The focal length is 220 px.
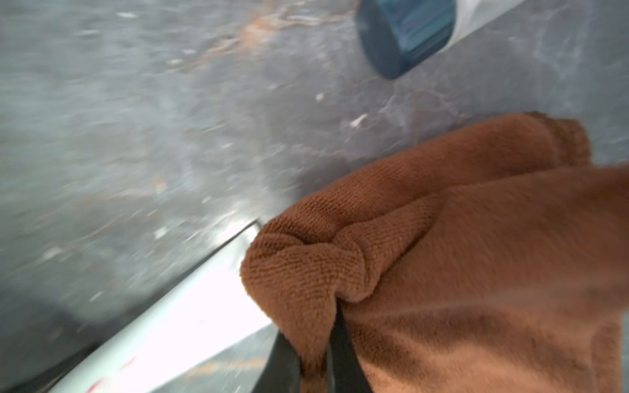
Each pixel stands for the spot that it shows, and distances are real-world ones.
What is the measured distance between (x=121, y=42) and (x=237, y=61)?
0.051 meters

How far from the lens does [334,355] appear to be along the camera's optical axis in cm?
6.9

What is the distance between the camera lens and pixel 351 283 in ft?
0.255

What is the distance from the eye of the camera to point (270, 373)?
6.4 cm

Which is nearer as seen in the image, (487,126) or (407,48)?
(407,48)

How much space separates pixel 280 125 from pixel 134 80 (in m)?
0.068

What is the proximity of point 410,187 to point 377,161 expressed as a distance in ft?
0.058

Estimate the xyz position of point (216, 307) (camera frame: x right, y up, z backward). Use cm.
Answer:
(-5.3, -6.1, -12.4)

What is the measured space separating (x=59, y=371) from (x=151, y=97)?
162 millimetres

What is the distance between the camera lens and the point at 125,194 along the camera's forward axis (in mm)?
112

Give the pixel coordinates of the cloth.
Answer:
(459,254)

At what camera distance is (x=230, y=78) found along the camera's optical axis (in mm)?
98

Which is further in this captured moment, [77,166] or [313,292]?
[77,166]

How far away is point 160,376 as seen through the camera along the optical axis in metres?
0.127

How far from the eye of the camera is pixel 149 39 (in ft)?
0.312

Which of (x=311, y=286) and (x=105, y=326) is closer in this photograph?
(x=311, y=286)

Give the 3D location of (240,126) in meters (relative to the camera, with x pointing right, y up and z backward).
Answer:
(-0.032, 0.028, -0.102)

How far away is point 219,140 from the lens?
0.342 ft
